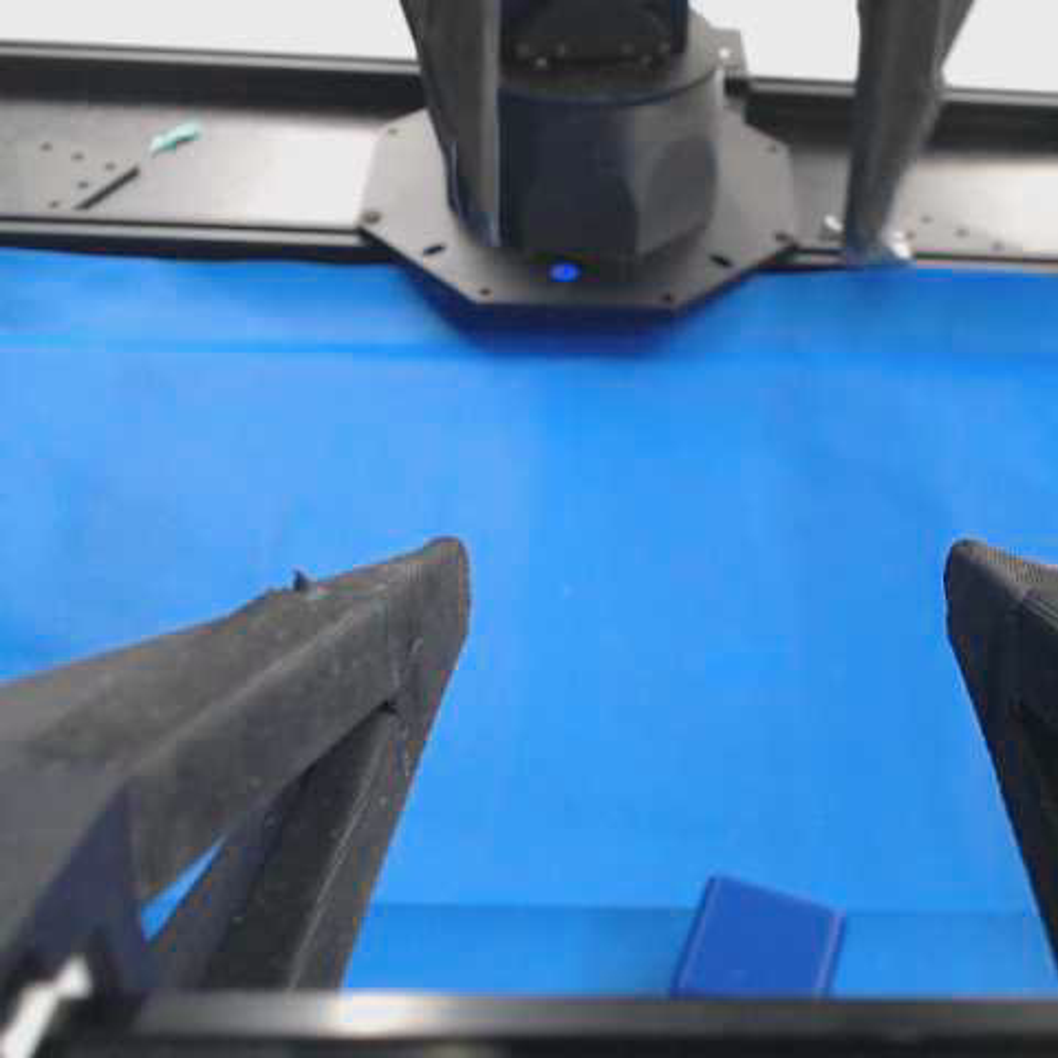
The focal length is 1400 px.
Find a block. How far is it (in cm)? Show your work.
Location: (761, 942)
Edges: (690, 932), (832, 972)
Size in the image = sqrt((832 - 690)^2 + (972 - 932)^2) = 148 px
Real size: about 4.0 cm
Depth = focal length * real size / size in the image = 1400 * 4.0 / 148 = 37.8 cm
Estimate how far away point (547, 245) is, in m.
0.610
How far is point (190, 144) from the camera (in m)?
0.706
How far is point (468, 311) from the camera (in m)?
0.605
